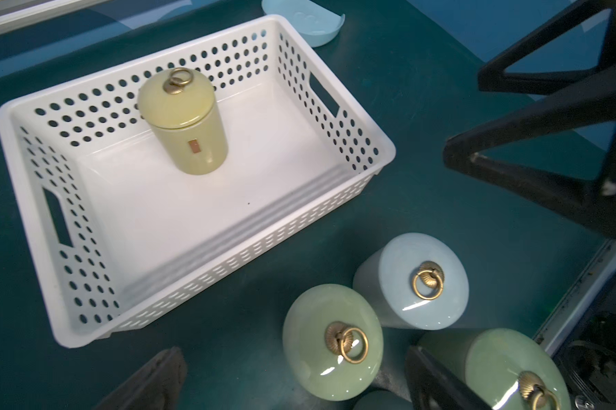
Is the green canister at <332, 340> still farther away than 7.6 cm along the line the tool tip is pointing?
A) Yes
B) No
B)

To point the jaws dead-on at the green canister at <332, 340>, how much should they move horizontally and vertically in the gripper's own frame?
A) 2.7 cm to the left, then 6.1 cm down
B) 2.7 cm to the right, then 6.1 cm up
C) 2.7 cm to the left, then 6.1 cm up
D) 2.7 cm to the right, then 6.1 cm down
D)

